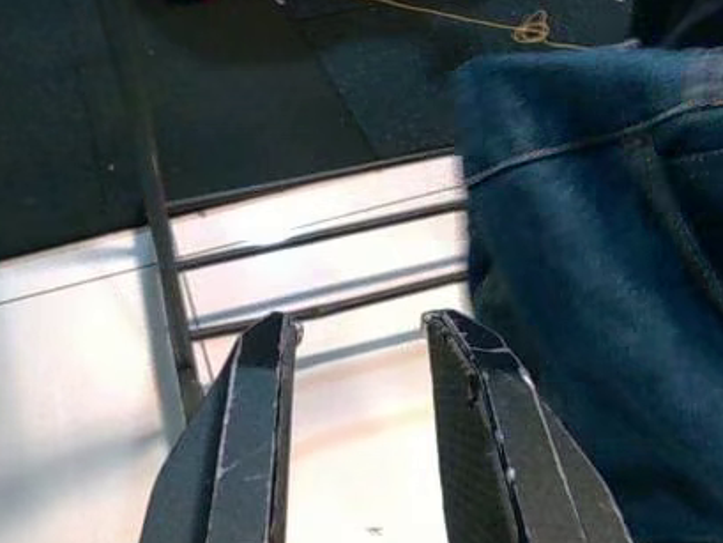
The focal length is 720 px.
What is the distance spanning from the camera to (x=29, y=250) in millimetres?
1055

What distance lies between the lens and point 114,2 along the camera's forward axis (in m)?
0.478

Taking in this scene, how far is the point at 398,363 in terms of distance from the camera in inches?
37.27

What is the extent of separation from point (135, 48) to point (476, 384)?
0.481 metres

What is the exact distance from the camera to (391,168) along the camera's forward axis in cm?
121.3

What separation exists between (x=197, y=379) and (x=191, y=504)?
72.9 centimetres

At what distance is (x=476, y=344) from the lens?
0.094 meters

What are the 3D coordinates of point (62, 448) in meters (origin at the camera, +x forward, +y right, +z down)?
(0.867, -0.364, 0.215)

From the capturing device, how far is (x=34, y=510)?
82.3 cm

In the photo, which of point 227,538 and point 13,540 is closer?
point 227,538

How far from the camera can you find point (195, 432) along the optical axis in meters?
0.079

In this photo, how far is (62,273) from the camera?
3.381 feet

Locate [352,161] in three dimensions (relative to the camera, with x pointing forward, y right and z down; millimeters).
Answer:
(1211, -15, -185)

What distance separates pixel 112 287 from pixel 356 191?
411 millimetres

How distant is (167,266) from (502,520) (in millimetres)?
617

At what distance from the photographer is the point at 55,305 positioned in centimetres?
99.6

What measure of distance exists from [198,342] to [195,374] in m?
0.191

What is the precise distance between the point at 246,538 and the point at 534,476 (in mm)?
30

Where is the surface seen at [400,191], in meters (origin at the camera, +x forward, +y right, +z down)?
(1.183, 0.063, -0.131)
